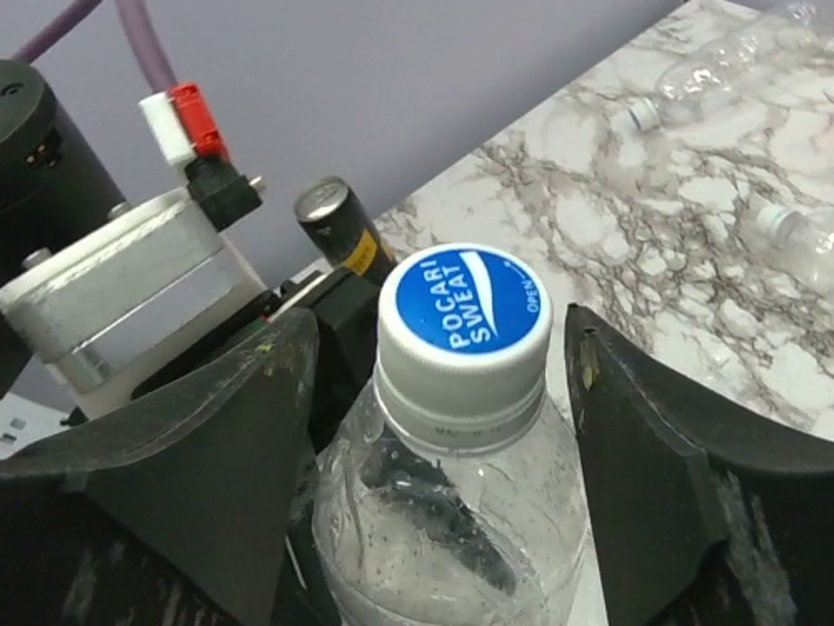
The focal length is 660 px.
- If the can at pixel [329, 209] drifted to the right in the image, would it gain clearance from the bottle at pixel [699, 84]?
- No.
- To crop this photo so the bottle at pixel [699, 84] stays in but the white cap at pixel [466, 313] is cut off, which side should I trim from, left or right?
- Left.
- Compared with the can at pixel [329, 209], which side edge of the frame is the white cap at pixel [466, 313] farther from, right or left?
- Left.
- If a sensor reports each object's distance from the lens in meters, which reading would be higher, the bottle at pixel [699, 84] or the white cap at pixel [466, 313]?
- The bottle.
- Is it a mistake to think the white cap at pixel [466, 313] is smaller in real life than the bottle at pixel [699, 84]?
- No.
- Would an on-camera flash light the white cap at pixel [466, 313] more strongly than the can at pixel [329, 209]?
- Yes.
